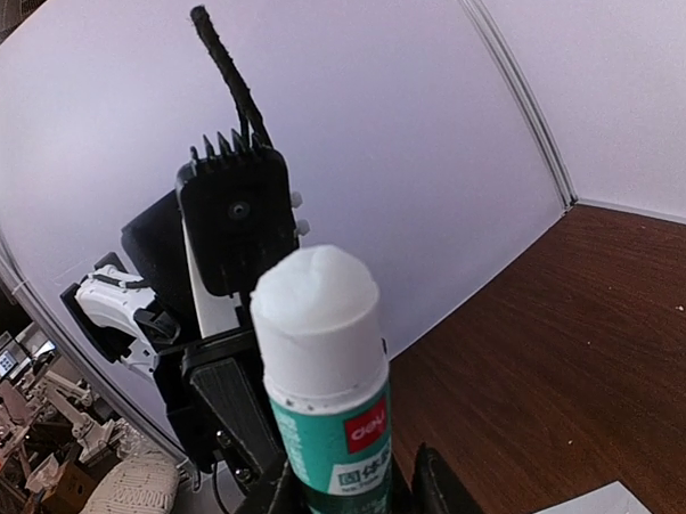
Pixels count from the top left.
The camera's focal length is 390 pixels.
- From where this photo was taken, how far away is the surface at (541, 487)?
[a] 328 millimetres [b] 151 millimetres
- [a]
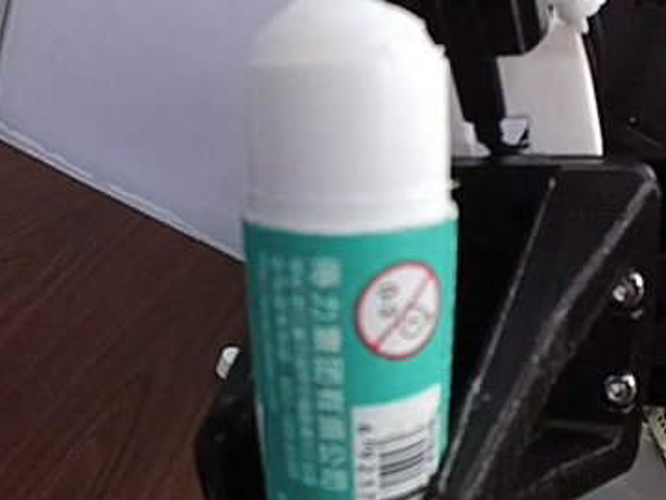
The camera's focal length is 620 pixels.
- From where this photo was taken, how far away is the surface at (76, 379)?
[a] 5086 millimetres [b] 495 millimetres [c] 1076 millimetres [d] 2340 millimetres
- [b]
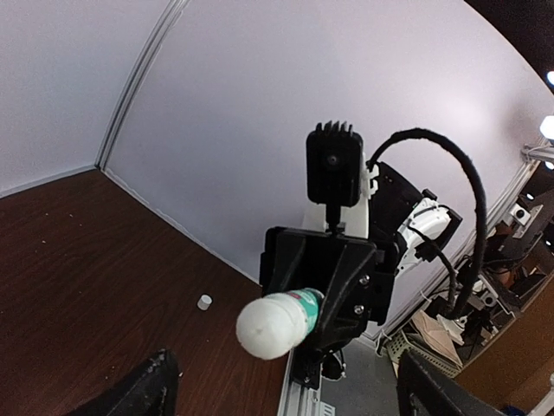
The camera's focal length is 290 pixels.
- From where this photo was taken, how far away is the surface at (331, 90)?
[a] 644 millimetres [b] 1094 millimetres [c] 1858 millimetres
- [a]
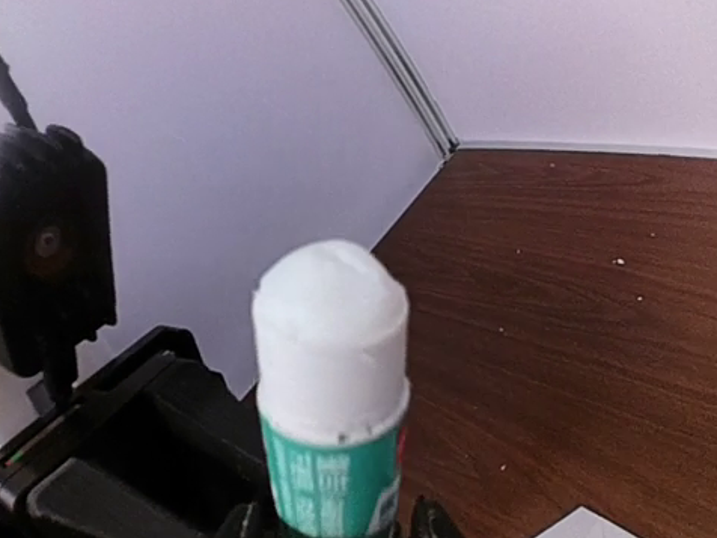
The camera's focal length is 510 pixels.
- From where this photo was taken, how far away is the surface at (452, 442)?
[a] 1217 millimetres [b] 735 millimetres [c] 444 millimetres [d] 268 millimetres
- [c]
